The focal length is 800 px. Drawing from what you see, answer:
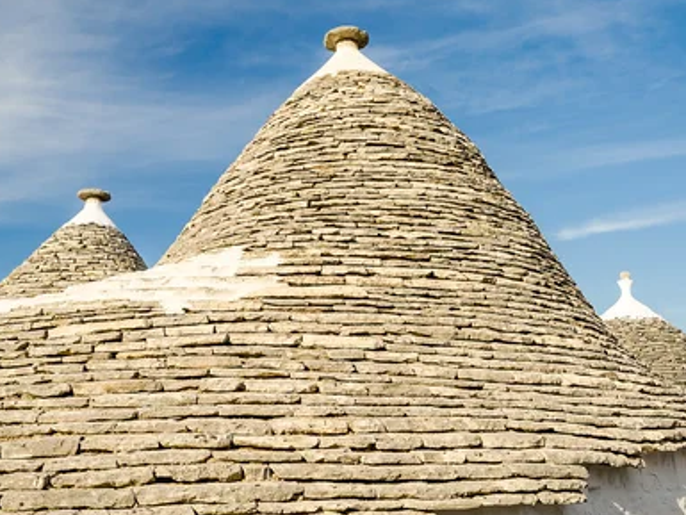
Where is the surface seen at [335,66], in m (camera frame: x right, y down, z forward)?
(-0.08, -2.06, 8.67)

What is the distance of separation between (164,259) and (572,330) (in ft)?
11.9

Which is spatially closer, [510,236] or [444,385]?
[444,385]

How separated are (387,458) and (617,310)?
12.9m

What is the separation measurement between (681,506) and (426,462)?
7.36 ft

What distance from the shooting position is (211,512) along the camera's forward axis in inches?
148

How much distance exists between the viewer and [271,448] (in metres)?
4.22

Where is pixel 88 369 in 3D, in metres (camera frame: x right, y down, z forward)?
(-1.53, 0.67, 4.70)

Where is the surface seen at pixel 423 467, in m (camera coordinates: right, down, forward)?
(0.43, 1.13, 4.33)

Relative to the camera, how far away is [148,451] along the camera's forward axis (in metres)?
4.03

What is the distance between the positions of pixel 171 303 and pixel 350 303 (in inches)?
49.1

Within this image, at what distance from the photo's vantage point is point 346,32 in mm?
8825

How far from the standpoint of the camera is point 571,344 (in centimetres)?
613

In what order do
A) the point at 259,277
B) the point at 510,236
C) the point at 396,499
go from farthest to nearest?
the point at 510,236
the point at 259,277
the point at 396,499

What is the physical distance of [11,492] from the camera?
145 inches

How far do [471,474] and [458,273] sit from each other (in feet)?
7.41

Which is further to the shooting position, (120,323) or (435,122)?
(435,122)

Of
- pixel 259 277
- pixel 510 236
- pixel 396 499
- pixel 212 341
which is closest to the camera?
pixel 396 499

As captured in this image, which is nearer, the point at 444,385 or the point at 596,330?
the point at 444,385

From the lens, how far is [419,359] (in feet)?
17.4

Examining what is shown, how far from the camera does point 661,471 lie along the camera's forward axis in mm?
5559

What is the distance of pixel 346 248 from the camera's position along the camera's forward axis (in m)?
6.28

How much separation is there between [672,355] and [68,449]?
13196 millimetres
